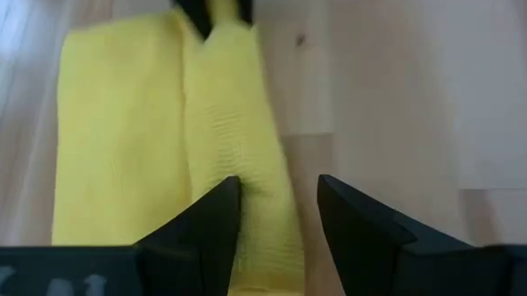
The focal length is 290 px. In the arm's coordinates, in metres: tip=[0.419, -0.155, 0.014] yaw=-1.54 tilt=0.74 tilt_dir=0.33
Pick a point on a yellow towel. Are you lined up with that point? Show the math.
Yellow towel: at (167, 126)
Spot straight below the gripper: (278, 191)
Error right in the picture ≈ -0.056 m
Error up in the picture ≈ 0.036 m
Picture right, in the arm's axes = (cos(yaw), sin(yaw)) = (cos(-1.54), sin(-1.54)) = (0.031, -1.000)
Picture up, in the arm's axes = (-sin(yaw), cos(yaw)) = (1.000, 0.031)
Move = error right × picture right + error up × picture up = -0.056 × (0.031, -1.000) + 0.036 × (1.000, 0.031) = (0.034, 0.057) m
Goal = tip + move = (0.419, -0.155) + (0.034, 0.057) = (0.453, -0.098) m
Distance to move = √(0.034² + 0.057²) = 0.066 m
Lined up (within 0.02 m)? 0.066 ≥ 0.02, so no
